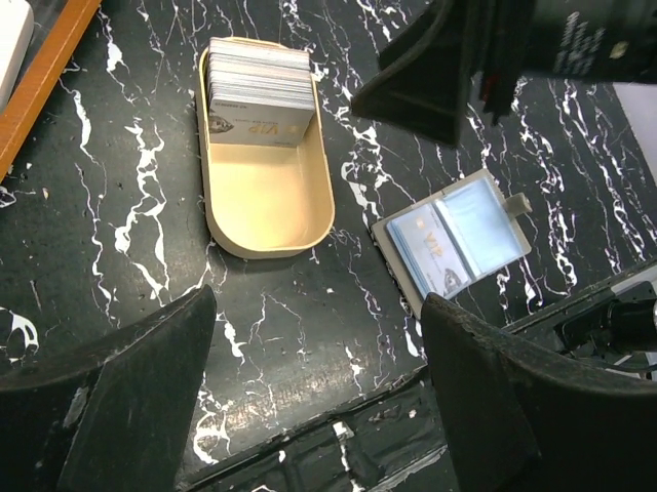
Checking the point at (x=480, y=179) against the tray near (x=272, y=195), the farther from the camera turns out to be the point at (x=480, y=179).
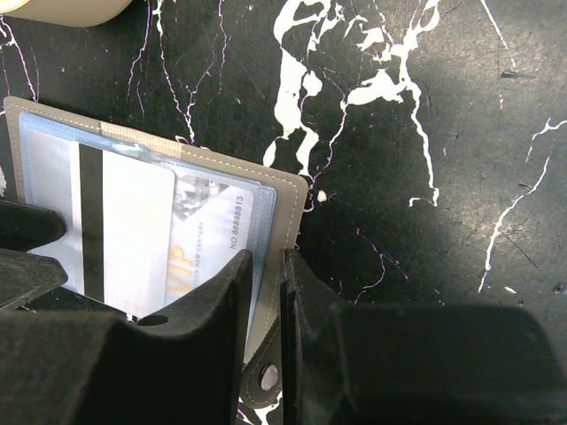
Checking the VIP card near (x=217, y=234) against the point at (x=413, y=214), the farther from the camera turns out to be the VIP card near (x=217, y=234).
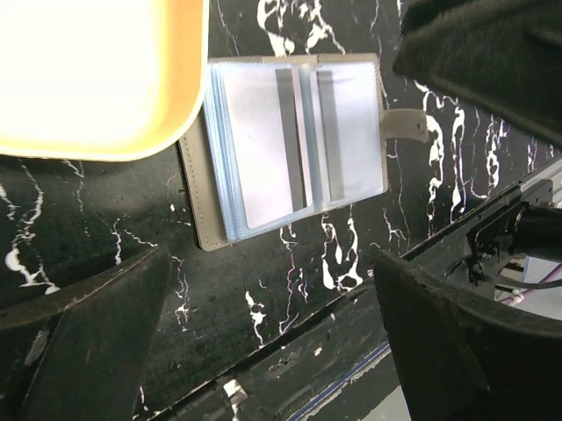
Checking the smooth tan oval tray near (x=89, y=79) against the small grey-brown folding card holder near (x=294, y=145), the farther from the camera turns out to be the small grey-brown folding card holder.
